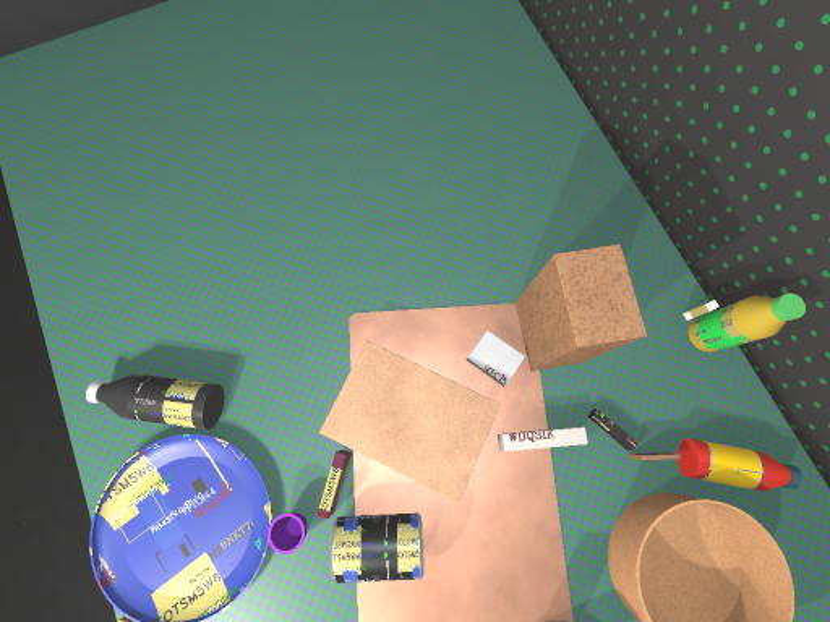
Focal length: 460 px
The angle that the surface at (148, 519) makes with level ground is 0°.
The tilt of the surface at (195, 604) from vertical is 69°.
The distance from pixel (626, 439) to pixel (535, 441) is 5 inches.
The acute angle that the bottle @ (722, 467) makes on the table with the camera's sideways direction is 10°.
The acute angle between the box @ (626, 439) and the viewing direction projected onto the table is 48°.
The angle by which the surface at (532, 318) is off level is 90°.
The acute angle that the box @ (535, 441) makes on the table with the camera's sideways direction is 5°.
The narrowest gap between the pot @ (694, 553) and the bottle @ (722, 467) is 1 inch.
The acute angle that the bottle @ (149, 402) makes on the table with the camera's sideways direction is 7°.
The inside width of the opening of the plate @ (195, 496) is 9 inches.
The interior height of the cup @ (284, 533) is 2 inches.
